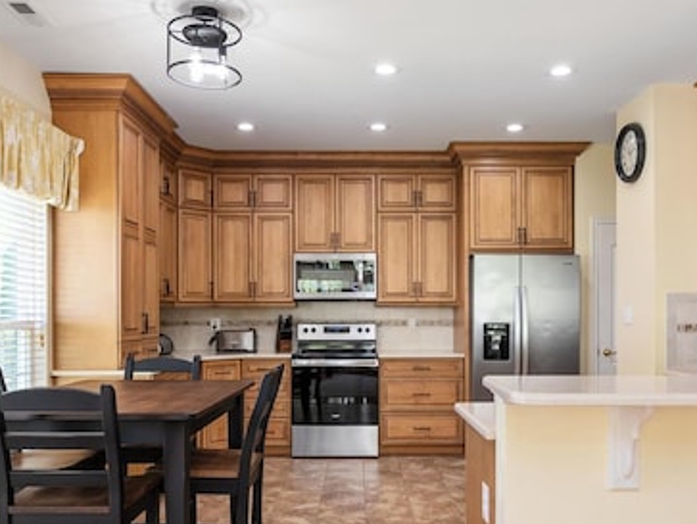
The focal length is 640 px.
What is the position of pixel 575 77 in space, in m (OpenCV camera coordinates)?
(1.34, -1.07, 3.88)

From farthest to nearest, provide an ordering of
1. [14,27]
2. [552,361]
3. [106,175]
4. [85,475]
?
[552,361]
[106,175]
[14,27]
[85,475]

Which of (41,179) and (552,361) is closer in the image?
(41,179)

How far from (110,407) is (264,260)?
374 cm

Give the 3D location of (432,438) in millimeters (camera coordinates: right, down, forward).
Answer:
(712, 1490, 5276)

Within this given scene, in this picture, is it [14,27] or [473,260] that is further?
[473,260]

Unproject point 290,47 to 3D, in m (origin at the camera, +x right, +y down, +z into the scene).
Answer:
(-0.30, -1.11, 3.47)

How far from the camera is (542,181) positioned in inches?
211

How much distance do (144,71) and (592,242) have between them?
364cm

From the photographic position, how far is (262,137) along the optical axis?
17.2ft

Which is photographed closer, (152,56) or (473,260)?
(152,56)

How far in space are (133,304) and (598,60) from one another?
3147 millimetres

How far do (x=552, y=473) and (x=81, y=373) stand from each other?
299 cm

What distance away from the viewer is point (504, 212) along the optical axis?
210 inches

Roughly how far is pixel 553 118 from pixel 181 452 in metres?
3.66

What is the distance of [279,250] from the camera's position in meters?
5.66

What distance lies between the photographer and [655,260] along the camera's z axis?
3.89 meters

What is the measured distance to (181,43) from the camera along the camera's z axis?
3401mm

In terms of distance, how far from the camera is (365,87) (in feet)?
13.3

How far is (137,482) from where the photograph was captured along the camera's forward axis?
2.32 meters

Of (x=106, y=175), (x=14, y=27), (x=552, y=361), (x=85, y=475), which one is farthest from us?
(x=552, y=361)

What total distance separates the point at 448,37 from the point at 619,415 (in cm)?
227

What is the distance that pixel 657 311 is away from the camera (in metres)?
3.89
